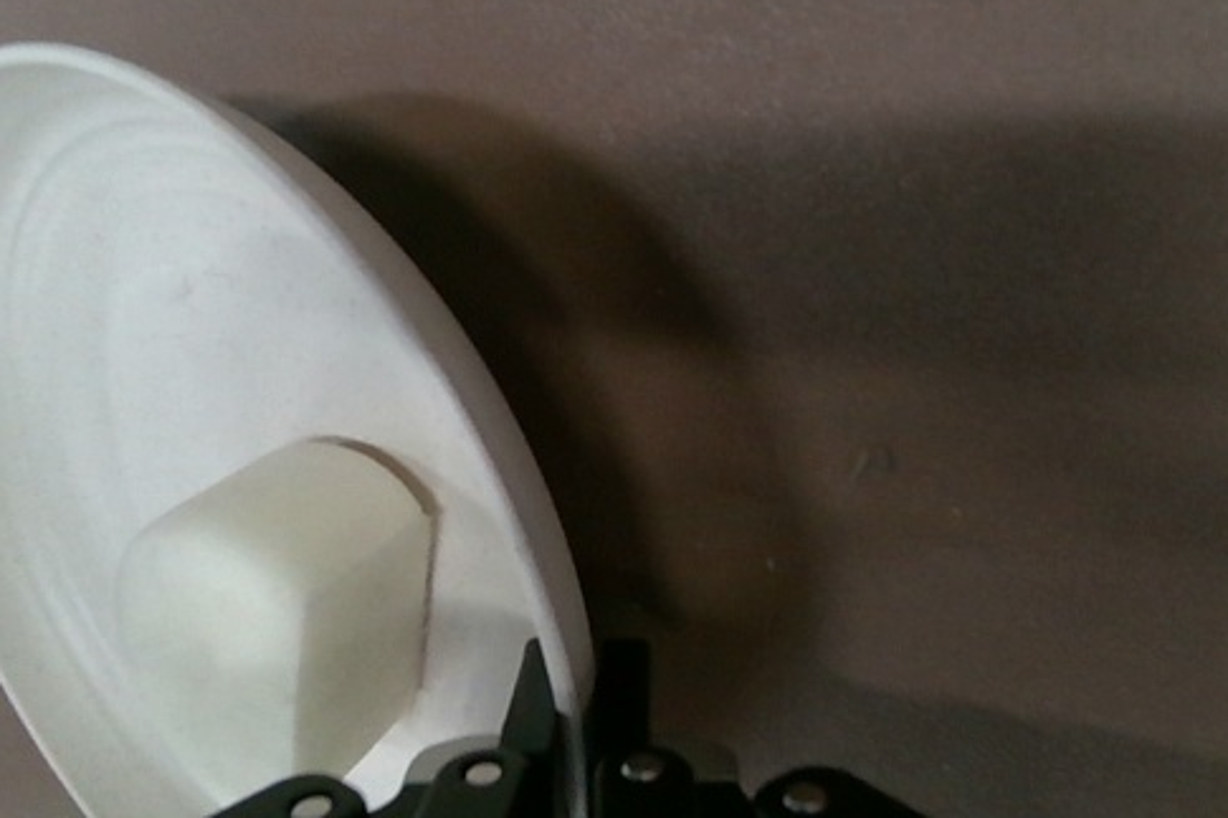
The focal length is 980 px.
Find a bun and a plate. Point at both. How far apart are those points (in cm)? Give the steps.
Bun: pixel (279, 588), depth ≈ 14.4 cm
Plate: pixel (64, 310), depth ≈ 20.2 cm
Offset across the image ≈ 7.9 cm
Depth offset = 20.2 − 14.4 = 5.8 cm
Total distance = √(offset across the image² + depth offset²) = √(7.9² + 5.8²) = 9.8 cm
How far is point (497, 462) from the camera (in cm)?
13.1
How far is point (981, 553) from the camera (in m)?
0.130
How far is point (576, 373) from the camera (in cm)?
16.3
